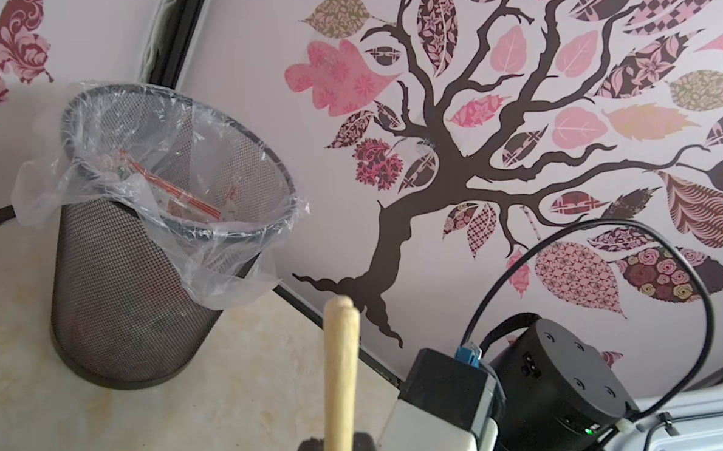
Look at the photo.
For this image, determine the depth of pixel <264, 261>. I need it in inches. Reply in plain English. Looking through the camera, pixel <264, 261> is about 18.7 inches away.
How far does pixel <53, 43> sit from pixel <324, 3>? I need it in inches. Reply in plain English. The estimated distance from pixel <53, 43> to pixel <324, 3> is 15.1 inches.
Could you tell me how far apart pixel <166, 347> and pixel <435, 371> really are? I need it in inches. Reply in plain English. From pixel <166, 347> to pixel <435, 371> it is 15.1 inches.
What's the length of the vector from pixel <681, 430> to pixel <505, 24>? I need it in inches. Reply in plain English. The real-world distance between pixel <681, 430> and pixel <505, 24> is approximately 19.2 inches.
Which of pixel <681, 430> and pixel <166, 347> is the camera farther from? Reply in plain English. When pixel <681, 430> and pixel <166, 347> are compared by camera distance, the farther is pixel <166, 347>.
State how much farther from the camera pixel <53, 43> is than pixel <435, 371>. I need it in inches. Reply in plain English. Taking pixel <435, 371> as the reference, pixel <53, 43> is farther away by 13.9 inches.
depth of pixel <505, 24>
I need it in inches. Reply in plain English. From the viewpoint of this photo, pixel <505, 24> is 23.2 inches away.
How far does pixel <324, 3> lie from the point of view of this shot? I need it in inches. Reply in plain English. From the lens, pixel <324, 3> is about 24.9 inches away.
